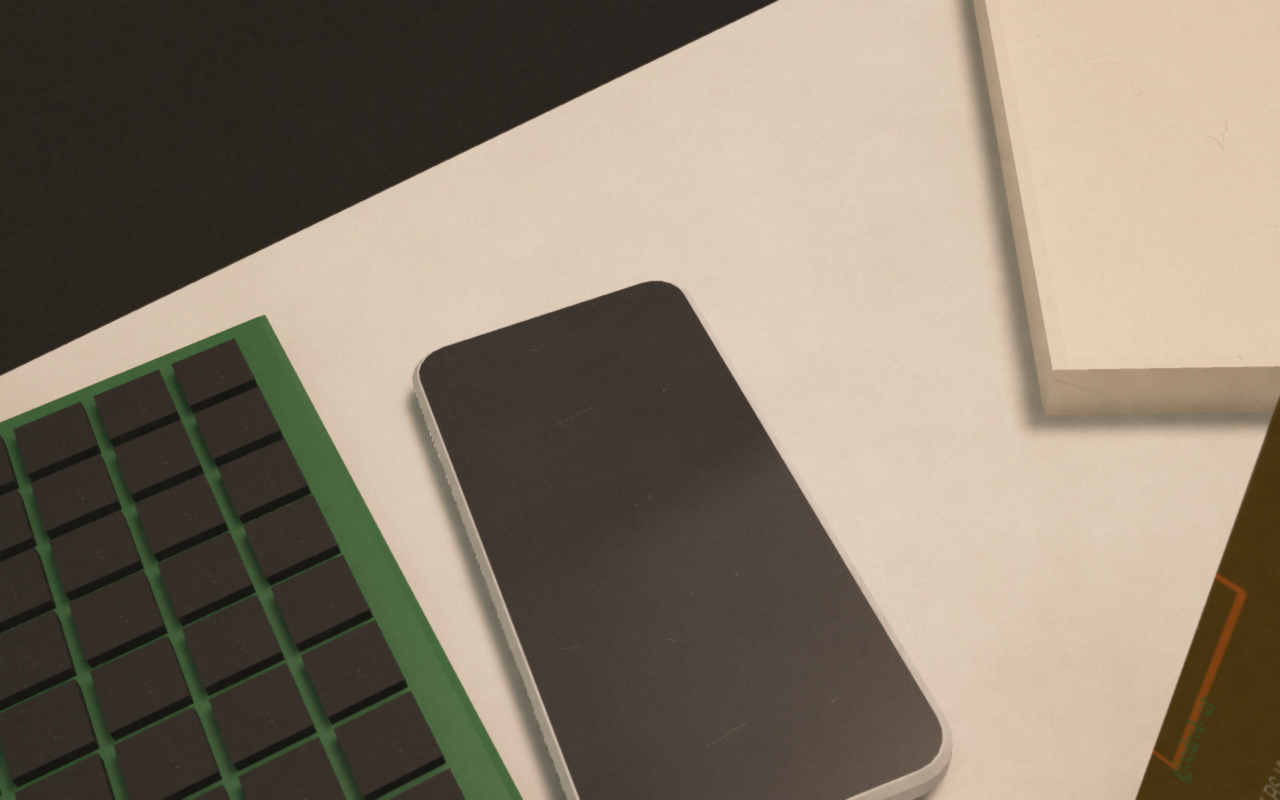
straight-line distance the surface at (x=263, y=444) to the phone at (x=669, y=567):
9.8cm.
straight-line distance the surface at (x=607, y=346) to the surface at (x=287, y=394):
7.6cm.
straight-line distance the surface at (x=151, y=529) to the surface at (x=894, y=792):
16.4cm.
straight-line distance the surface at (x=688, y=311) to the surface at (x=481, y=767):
13.1cm.
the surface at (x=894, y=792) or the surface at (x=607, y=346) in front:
The surface at (x=894, y=792).
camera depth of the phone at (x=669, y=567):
30.0cm.
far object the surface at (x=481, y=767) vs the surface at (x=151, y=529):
The surface at (x=151, y=529).
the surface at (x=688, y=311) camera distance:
35.1cm.
